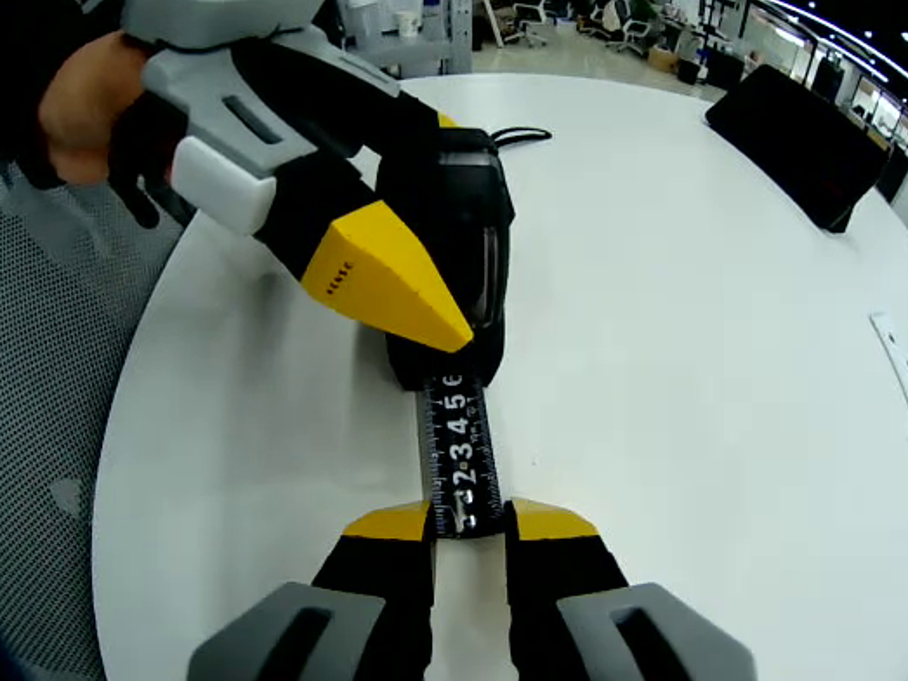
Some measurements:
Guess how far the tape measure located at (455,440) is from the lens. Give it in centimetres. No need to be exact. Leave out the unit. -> 12
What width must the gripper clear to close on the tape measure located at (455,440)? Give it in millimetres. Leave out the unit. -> 24
